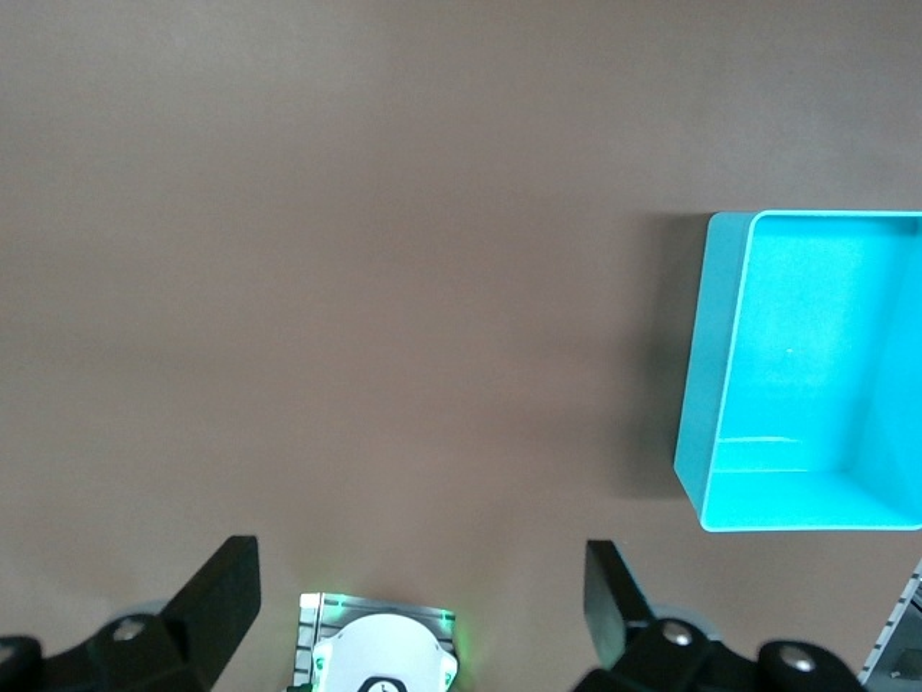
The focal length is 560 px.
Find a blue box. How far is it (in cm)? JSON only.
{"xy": [801, 426], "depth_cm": 64.3}
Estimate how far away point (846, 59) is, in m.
0.527
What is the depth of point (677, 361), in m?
0.618
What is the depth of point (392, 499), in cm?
66.4
